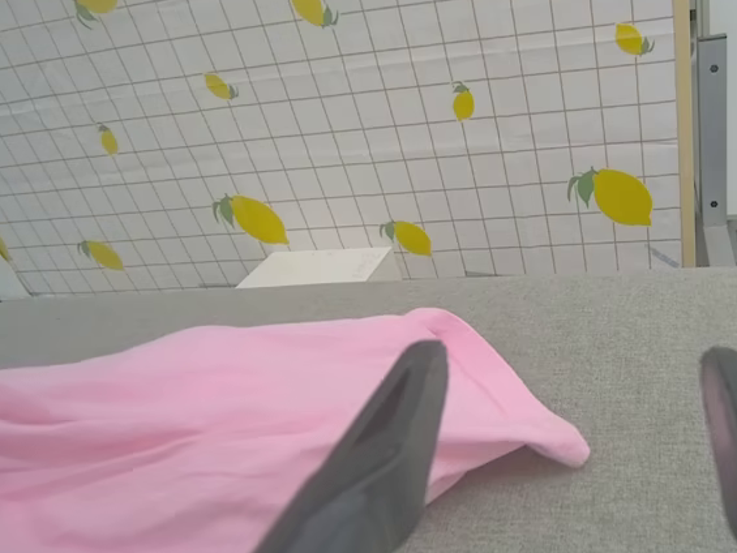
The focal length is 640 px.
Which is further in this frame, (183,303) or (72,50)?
(72,50)

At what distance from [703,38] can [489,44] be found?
11.62 inches

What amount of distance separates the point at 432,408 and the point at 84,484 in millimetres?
221

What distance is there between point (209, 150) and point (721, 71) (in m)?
0.776

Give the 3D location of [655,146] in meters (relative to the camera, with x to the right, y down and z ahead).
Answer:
(0.372, -0.175, 0.797)

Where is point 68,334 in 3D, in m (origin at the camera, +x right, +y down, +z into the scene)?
(-0.213, 0.044, 0.545)

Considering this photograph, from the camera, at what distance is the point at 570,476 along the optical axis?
0.260 meters

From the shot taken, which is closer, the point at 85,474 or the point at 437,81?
the point at 85,474

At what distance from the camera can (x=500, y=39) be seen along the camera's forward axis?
821 mm

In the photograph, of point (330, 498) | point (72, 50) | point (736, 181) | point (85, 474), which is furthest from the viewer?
point (72, 50)

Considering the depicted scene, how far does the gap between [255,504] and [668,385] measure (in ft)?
0.621

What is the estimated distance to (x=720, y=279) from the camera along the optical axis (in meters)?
0.365

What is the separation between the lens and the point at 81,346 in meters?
0.513

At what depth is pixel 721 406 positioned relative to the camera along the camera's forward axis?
0.273 ft

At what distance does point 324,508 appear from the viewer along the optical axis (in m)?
0.078

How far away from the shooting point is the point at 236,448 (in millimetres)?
262

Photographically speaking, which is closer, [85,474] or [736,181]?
[85,474]

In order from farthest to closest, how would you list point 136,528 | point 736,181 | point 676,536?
point 736,181 → point 136,528 → point 676,536

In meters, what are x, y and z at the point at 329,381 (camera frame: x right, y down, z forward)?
(-0.015, 0.045, 0.290)

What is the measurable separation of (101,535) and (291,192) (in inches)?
33.53

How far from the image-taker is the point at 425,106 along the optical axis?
0.911 m

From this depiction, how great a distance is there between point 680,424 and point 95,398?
24.7 cm

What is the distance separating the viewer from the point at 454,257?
1.020 metres
